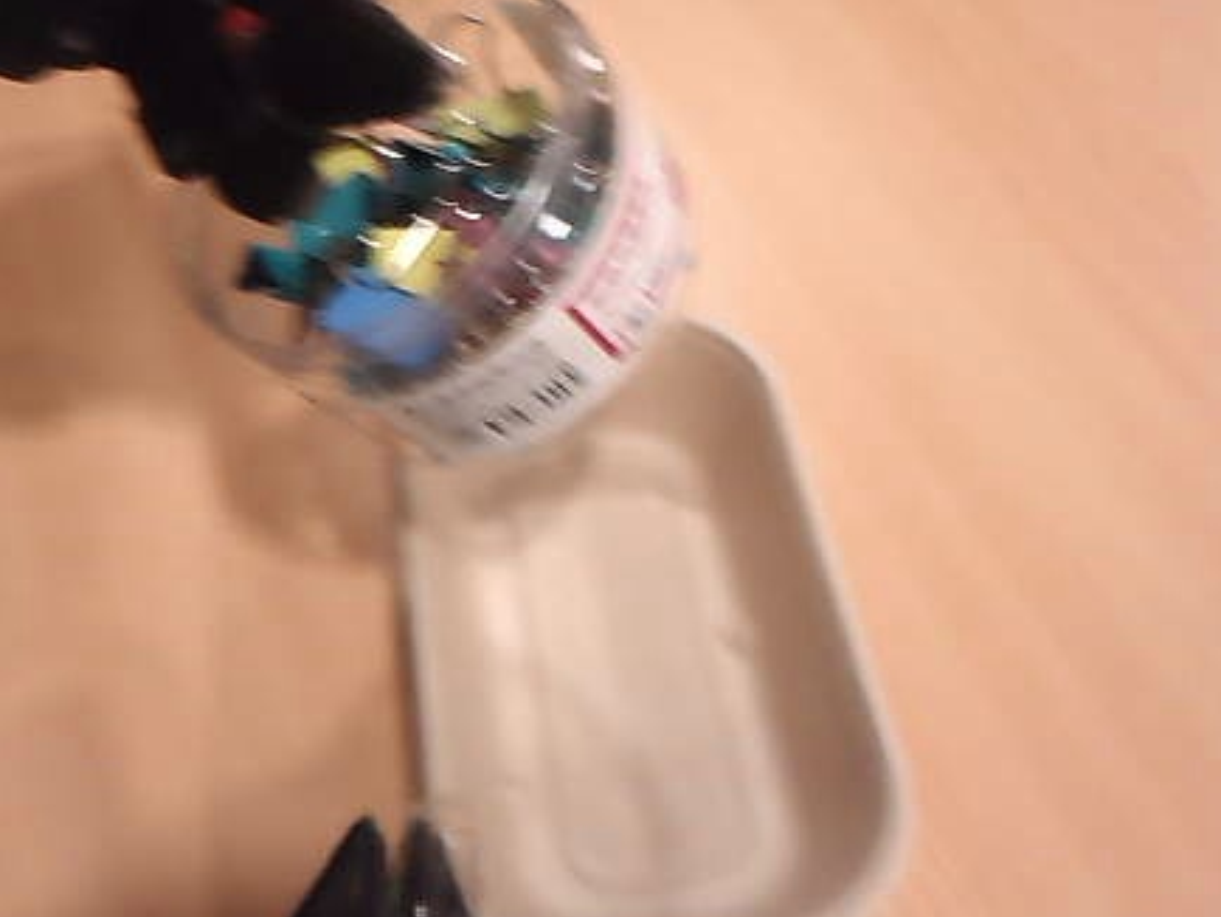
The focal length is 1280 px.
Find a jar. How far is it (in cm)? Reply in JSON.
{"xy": [468, 257], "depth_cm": 26.6}
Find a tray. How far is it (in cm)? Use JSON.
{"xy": [651, 693], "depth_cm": 37.1}
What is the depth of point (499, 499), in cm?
41.0
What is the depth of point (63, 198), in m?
0.49
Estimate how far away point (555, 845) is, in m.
0.35
